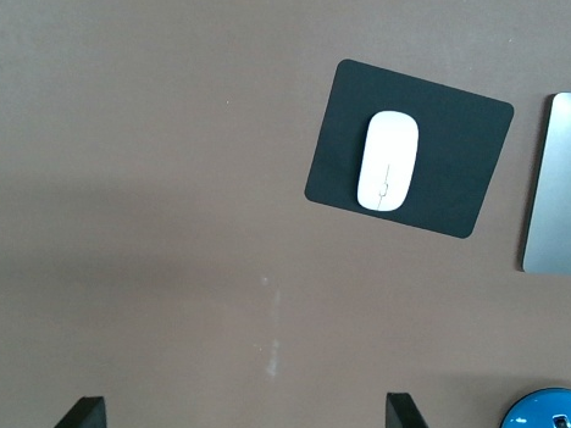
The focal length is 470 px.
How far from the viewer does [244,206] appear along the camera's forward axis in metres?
0.555

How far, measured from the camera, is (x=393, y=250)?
0.571 m

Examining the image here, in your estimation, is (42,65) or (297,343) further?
(297,343)

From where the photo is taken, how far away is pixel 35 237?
0.556 meters

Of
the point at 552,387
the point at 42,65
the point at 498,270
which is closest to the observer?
the point at 42,65

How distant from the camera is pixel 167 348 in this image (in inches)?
23.34

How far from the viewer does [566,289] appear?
586 millimetres

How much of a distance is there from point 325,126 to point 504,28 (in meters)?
0.219

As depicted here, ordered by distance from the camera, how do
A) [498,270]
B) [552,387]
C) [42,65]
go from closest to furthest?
[42,65]
[498,270]
[552,387]

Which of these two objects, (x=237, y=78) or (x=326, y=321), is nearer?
(x=237, y=78)

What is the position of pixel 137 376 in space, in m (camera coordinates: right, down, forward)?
(-0.192, 0.210, 0.601)

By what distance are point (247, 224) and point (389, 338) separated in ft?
0.760

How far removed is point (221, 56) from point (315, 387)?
42.2cm

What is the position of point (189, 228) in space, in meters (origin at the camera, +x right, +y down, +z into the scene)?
(-0.114, 0.018, 0.559)

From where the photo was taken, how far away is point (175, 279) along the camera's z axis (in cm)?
57.2

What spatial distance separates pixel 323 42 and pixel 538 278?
38.5 centimetres

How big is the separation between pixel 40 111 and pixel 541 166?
0.571 meters

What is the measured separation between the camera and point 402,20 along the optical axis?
514 mm

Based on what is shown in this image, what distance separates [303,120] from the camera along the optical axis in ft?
1.754

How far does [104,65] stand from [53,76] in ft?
0.193

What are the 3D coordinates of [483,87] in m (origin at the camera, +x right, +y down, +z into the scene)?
(0.221, -0.141, 0.531)

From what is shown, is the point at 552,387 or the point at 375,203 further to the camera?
the point at 552,387

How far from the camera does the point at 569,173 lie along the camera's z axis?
1.795ft
